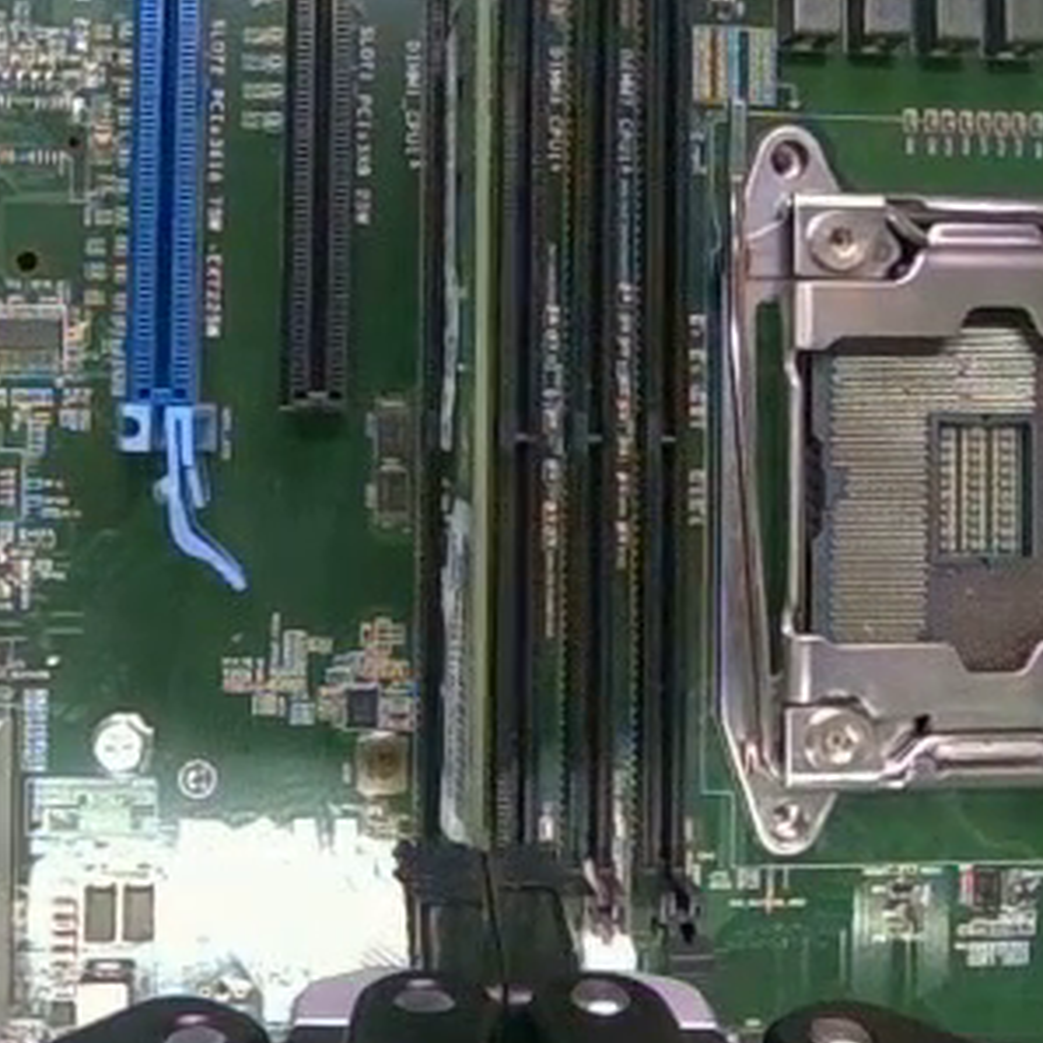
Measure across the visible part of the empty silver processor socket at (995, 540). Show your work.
Actual size ≈ 8.4 cm
Endpoints: (990, 201), (999, 782)
Apparent size = √((999 - 990)² + (782 - 201)²) = 581 px
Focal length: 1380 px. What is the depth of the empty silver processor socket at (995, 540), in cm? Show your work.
Distance = focal length · actual size / apparent size = 1380 · 8.4 / 581 = 20.0 cm
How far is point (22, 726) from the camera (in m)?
0.189
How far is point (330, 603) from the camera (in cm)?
19.4
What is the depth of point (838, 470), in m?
0.197
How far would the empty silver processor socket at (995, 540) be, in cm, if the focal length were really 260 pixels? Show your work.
Distance = focal length · actual size / apparent size = 260 · 8.4 / 581 = 3.8 cm
